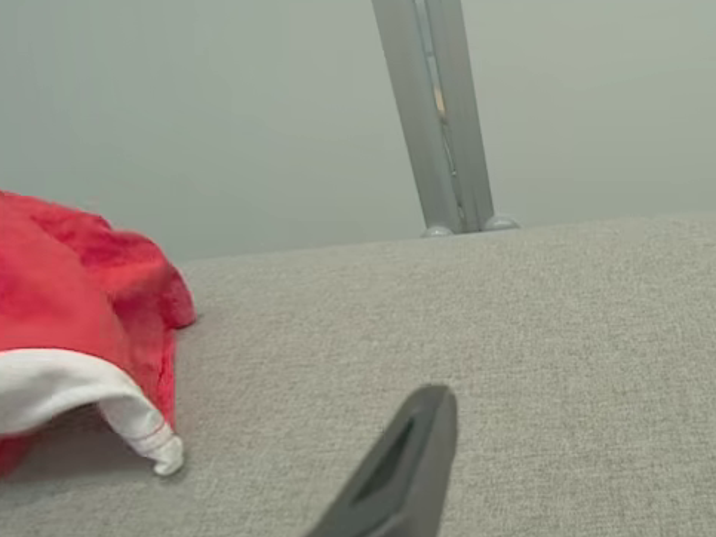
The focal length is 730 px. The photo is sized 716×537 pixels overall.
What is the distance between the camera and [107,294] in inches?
13.18

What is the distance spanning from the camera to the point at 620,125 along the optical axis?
696 mm

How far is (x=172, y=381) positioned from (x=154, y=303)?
0.043m

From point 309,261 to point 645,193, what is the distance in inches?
16.30

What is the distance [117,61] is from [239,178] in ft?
0.467

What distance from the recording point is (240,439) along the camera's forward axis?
0.991 feet

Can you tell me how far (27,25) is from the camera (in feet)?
2.526

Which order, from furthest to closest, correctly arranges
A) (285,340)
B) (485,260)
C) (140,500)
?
(485,260), (285,340), (140,500)

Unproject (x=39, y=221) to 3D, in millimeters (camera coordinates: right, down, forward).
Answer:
(-133, -18, 367)

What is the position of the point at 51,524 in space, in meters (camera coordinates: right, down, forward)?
(-0.106, 0.092, 0.288)

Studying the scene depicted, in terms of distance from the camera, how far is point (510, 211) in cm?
76.5

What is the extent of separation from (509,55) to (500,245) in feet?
1.074

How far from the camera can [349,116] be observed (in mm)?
749

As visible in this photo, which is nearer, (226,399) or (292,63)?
(226,399)

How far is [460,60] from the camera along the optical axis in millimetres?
705

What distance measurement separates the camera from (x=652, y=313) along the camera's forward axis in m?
0.312

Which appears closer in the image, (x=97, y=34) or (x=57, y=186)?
(x=97, y=34)

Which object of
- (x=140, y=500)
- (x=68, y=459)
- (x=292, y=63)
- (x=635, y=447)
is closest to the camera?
(x=635, y=447)

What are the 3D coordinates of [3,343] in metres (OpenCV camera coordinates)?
(-0.123, 0.028, 0.302)

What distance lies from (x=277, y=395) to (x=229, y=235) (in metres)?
0.526

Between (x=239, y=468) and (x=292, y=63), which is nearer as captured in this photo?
(x=239, y=468)

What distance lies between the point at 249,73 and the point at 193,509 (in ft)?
1.783

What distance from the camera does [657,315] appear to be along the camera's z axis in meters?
0.311
